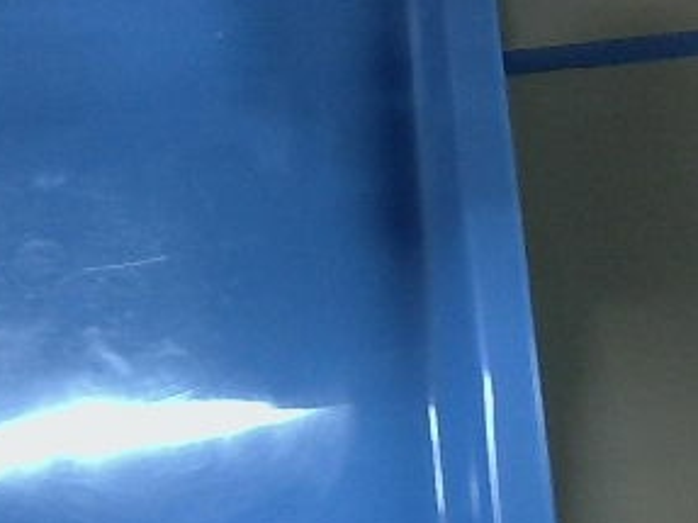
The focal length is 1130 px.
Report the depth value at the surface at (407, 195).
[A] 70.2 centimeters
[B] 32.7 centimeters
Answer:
[B] 32.7 centimeters
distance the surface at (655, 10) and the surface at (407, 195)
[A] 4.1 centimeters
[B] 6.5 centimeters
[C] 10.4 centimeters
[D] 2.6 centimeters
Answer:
[C] 10.4 centimeters
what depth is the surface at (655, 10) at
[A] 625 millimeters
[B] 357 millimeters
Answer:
[B] 357 millimeters
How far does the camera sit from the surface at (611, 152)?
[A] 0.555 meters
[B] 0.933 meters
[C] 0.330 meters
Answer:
[C] 0.330 meters
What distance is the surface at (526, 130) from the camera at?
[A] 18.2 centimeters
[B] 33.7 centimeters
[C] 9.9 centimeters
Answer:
[B] 33.7 centimeters
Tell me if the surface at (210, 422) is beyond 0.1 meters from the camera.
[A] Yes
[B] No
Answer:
[A] Yes
